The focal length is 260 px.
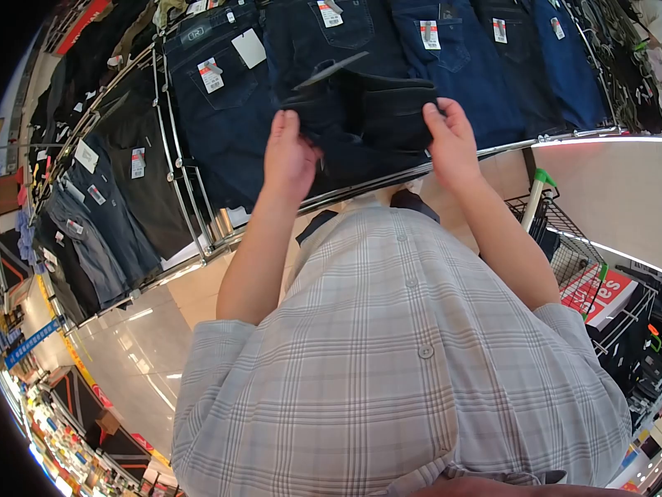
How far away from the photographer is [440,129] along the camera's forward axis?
286 mm

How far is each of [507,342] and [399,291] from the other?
11.4 cm

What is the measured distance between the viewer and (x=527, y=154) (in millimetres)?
1132

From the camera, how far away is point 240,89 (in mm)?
533

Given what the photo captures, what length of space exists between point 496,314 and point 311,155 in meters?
0.330

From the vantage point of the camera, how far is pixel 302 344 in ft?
0.673

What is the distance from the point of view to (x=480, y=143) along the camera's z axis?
0.540 meters

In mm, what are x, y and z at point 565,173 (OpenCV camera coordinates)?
(1292, -425, 924)

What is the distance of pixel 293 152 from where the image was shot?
0.320 m

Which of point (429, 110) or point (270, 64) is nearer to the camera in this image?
point (429, 110)

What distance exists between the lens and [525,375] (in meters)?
0.135

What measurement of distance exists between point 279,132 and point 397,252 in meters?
0.233

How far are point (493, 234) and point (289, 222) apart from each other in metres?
0.285

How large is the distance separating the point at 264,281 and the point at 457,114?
0.365 metres

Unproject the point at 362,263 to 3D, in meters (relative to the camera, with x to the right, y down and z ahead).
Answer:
(0.036, 0.018, 0.295)

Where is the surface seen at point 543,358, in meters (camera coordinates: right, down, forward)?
(0.171, 0.094, 0.141)

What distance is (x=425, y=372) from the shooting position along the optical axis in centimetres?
16.0

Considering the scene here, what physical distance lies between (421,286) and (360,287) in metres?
0.064

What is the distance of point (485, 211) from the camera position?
11.27 inches

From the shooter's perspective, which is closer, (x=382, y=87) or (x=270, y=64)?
(x=382, y=87)
